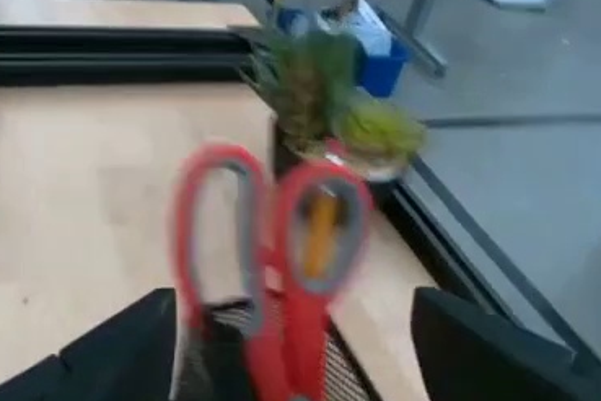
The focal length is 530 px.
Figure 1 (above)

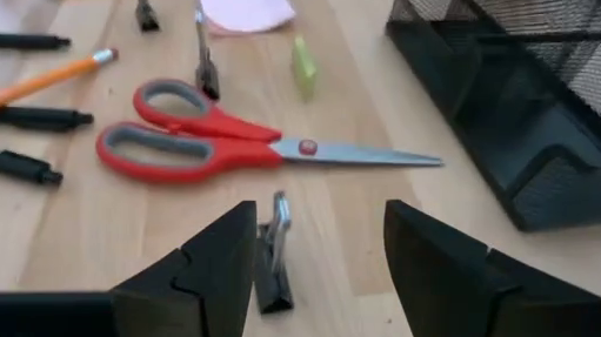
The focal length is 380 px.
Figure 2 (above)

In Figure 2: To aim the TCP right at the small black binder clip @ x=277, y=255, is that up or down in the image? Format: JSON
{"result": "down"}
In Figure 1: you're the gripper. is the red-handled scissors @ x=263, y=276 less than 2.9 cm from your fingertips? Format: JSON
{"result": false}
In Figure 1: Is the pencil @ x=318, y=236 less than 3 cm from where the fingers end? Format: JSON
{"result": false}
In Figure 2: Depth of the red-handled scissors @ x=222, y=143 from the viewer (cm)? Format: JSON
{"result_cm": 21}
